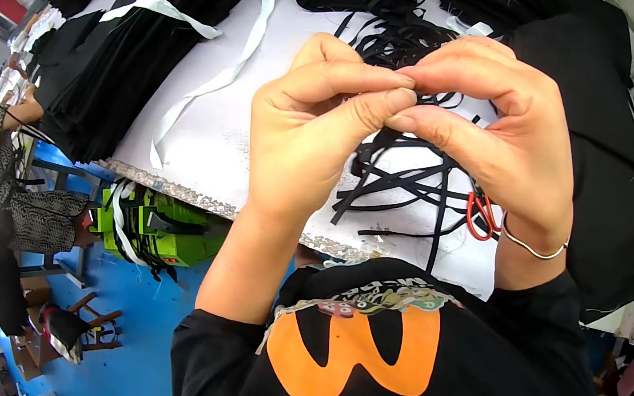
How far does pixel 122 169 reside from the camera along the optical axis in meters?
0.583

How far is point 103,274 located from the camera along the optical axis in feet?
4.865

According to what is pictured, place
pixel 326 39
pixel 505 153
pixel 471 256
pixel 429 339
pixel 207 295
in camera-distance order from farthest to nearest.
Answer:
pixel 471 256 → pixel 207 295 → pixel 429 339 → pixel 326 39 → pixel 505 153

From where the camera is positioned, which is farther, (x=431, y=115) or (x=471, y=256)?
(x=471, y=256)

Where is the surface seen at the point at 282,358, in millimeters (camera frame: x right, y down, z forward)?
(-29, 125, 186)

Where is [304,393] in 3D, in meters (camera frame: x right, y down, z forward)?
(-0.011, 0.139, 0.159)

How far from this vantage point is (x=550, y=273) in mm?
189

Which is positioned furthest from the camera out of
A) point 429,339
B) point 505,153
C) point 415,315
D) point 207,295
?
point 207,295

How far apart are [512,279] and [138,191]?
109.5 centimetres

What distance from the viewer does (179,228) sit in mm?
746

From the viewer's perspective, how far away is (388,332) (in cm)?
20.4

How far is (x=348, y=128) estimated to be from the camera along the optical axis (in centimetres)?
13.5

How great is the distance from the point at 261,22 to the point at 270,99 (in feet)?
2.043

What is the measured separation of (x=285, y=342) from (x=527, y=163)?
20.9cm

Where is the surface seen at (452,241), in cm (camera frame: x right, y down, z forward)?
(26.9, 8.4, 48.9)

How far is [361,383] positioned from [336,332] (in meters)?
0.050

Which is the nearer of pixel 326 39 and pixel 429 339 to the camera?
pixel 326 39

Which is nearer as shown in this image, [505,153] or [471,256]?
[505,153]

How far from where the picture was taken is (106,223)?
82.7 cm

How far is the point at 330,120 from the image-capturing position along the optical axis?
13.8cm

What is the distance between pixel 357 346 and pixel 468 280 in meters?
0.409

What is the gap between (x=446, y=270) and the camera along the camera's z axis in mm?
483

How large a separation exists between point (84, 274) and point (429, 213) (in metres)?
2.388
